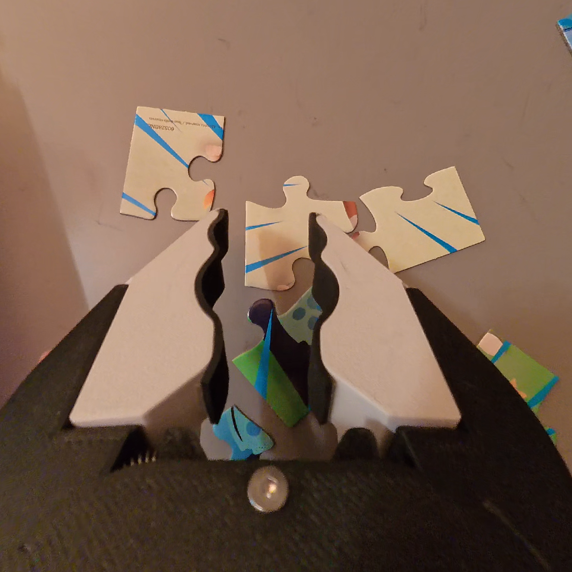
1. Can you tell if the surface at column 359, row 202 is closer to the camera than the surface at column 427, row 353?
Nope
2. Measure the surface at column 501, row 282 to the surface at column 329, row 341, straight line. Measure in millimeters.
About 153 millimeters
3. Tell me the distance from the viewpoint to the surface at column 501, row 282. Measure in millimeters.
About 190 millimeters
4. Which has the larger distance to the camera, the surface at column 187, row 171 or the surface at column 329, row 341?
The surface at column 187, row 171
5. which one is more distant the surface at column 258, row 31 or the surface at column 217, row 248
The surface at column 258, row 31
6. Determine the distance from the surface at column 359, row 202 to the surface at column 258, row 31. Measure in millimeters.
About 113 millimeters
